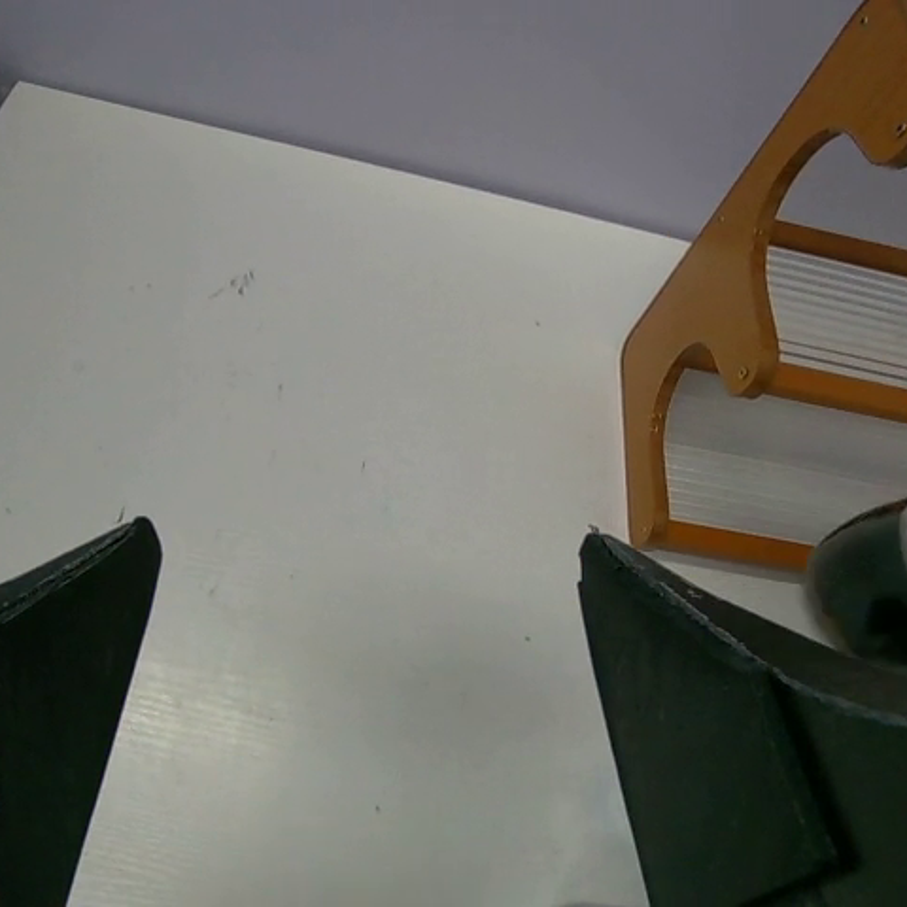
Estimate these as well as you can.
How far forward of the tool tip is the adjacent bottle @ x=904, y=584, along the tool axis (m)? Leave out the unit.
0.047
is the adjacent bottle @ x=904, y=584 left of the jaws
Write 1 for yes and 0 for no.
0
